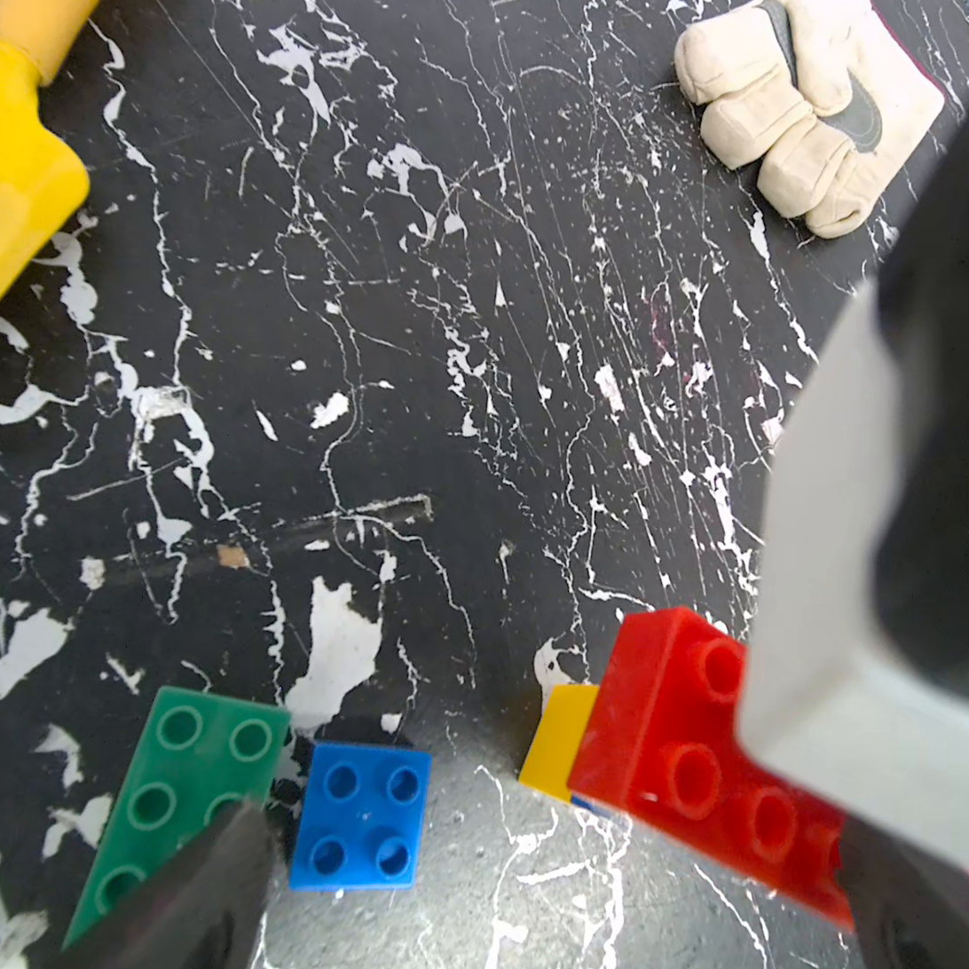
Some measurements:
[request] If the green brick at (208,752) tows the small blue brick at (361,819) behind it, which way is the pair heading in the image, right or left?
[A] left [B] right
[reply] [A]
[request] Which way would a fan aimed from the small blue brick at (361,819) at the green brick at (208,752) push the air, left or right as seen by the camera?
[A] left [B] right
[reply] [A]
